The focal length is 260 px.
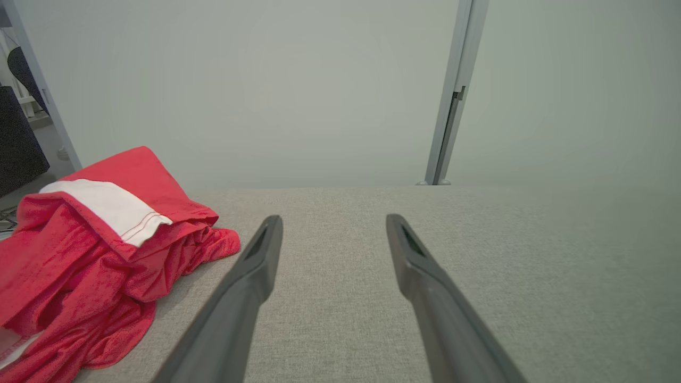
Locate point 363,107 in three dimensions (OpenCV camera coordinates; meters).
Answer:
(0.056, -0.242, 0.659)

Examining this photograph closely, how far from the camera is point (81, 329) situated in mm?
175

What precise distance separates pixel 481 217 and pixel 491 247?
7.2 cm

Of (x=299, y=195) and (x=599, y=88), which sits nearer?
(x=299, y=195)

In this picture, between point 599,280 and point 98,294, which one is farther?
point 599,280

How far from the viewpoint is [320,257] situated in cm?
28.5

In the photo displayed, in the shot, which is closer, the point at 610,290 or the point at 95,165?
the point at 610,290

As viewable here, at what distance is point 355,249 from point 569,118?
79.2 cm

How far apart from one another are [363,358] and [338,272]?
0.287ft

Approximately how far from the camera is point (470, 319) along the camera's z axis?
60 mm

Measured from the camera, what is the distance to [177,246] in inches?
9.39

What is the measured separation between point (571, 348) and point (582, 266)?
4.66 inches

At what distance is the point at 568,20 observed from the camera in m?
0.584

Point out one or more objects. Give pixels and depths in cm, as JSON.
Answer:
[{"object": "garment", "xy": [101, 245], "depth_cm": 20.0}]

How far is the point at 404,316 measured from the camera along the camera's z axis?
0.733ft

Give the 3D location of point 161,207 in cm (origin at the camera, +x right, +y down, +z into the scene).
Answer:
(-16.7, 0.4, 23.9)

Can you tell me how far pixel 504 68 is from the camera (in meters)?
0.638

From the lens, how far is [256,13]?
547mm
